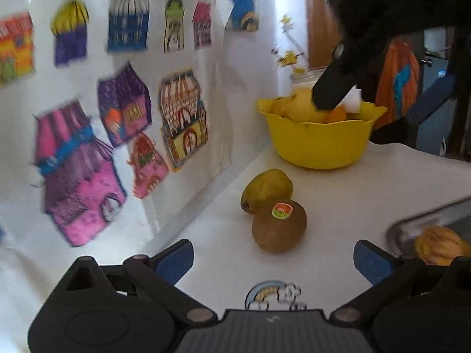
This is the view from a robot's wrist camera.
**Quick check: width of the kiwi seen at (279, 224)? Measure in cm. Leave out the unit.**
5.3

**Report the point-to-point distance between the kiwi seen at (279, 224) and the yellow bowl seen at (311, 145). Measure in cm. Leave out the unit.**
16.2

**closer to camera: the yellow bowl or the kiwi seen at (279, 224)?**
kiwi

